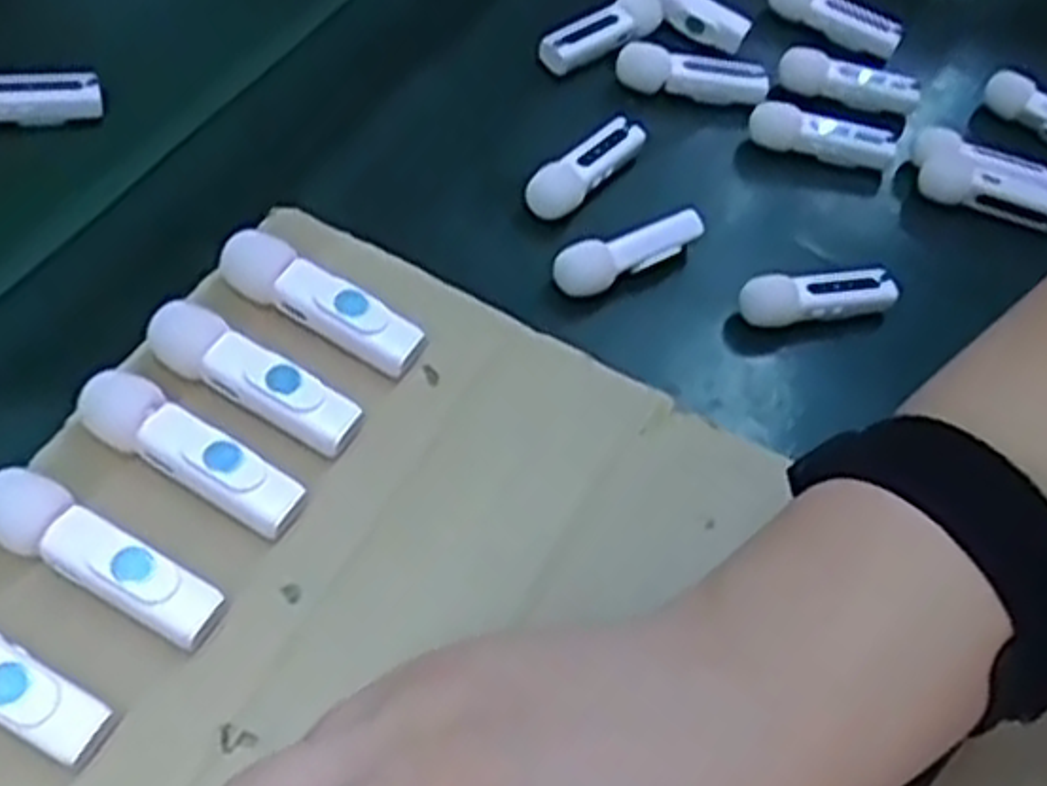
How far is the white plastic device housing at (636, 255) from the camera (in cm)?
46.4
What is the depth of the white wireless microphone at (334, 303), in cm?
36.2
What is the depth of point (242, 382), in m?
0.34
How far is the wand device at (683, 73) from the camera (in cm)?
52.8
